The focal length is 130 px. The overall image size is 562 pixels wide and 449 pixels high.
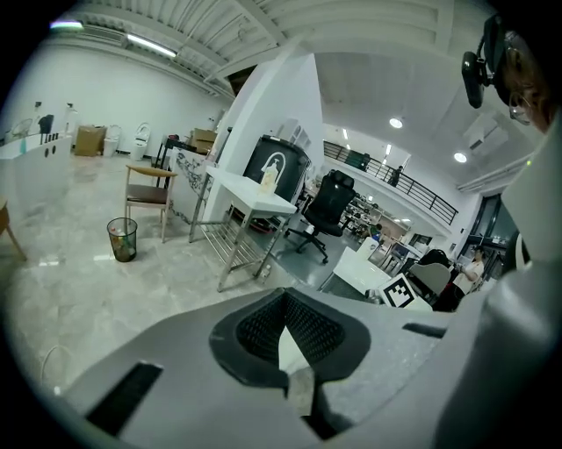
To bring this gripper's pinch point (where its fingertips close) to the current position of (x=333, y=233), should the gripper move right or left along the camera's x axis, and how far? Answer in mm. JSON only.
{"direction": "right", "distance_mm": 578}

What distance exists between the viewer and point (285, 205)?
0.964m

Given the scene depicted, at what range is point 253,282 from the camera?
47.20 inches

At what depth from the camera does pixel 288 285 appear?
1115mm

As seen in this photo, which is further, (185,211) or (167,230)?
(185,211)

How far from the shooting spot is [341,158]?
20.039 feet

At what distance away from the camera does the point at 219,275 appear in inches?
42.30

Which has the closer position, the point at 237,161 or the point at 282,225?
the point at 282,225

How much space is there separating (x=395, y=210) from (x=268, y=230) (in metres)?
6.293

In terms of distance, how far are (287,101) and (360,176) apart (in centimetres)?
498.4

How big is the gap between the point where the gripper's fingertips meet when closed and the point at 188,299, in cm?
104.3

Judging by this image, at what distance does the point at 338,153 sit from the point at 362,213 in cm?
325.9

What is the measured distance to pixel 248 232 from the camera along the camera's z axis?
139.5 centimetres

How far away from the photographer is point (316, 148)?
3.909m

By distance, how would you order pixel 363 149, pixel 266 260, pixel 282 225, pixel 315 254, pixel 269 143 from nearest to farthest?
1. pixel 282 225
2. pixel 266 260
3. pixel 269 143
4. pixel 315 254
5. pixel 363 149

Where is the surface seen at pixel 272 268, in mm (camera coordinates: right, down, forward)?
(-91, 432, 1197)

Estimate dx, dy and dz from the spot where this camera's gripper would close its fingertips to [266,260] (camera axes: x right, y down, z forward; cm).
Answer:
(-15.9, 30.3, 111.7)

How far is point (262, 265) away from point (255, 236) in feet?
1.090

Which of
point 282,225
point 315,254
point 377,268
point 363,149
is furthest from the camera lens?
point 363,149

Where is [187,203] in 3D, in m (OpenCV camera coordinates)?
(-1.083, -0.224, 1.320)

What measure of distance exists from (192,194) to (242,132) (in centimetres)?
86.3

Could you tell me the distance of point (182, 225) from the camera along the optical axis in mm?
1371

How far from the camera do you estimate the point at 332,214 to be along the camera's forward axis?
1825 mm

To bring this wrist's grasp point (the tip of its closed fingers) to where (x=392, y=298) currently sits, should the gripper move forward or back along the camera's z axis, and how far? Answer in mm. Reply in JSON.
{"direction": "forward", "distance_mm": 72}

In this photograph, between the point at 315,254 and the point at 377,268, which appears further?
the point at 315,254

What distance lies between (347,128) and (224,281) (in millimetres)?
7571

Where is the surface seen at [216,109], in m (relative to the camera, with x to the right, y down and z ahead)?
(-2.228, -3.849, 3.393)
